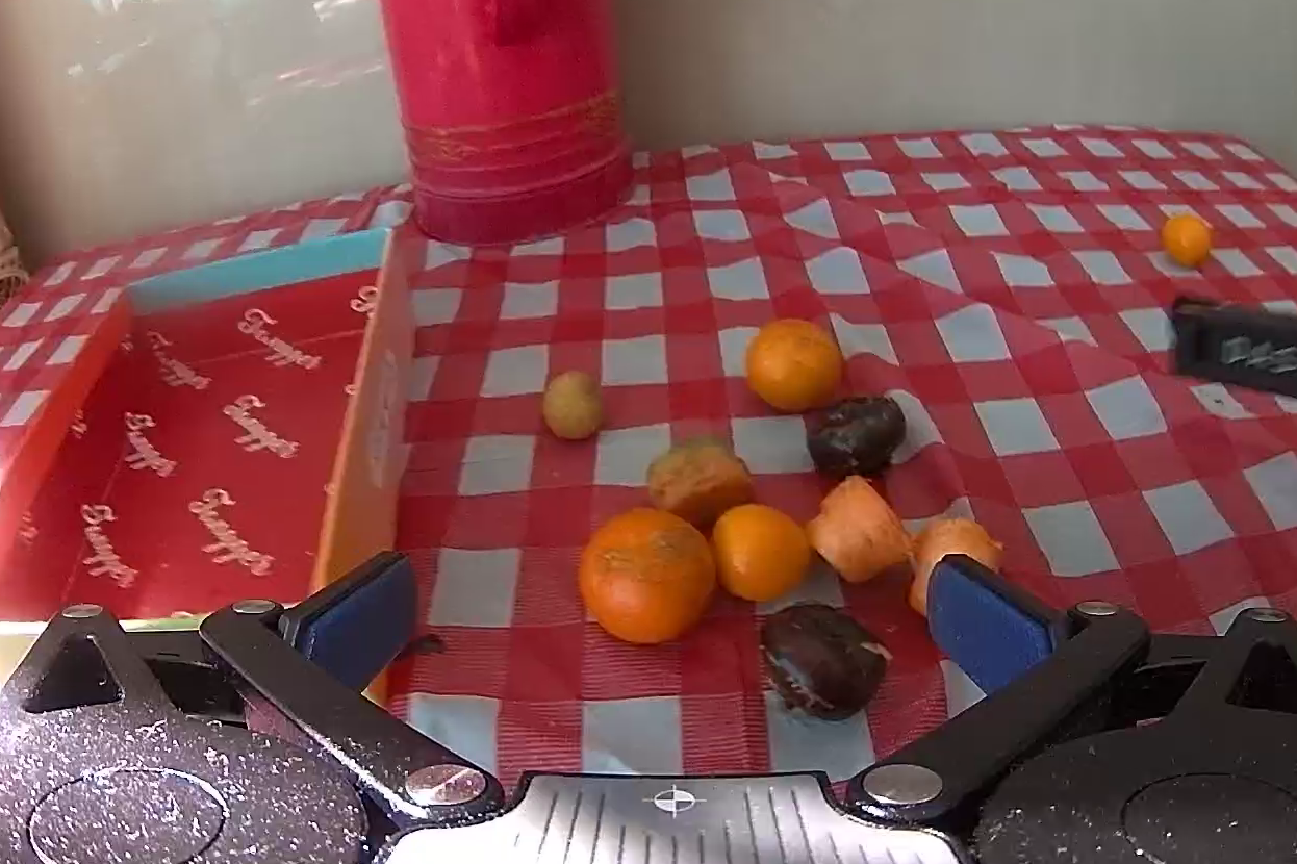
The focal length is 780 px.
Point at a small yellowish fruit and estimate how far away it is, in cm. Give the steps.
Location: (573, 404)
Edge pixels: (572, 370), (572, 441)
Size in pixels = 441 − 370 = 71 px
Physical size ≈ 2.9 cm
Depth = focal length × physical size / size in pixels = 780 × 2.9 / 71 = 31.9 cm
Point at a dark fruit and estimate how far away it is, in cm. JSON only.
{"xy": [822, 659], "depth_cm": 19.7}
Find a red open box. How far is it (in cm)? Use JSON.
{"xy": [187, 446], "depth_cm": 32.3}
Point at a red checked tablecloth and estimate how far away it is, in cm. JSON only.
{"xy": [1041, 279], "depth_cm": 38.8}
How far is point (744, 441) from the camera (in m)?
0.308
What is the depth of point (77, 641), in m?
0.072
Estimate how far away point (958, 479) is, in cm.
27.2
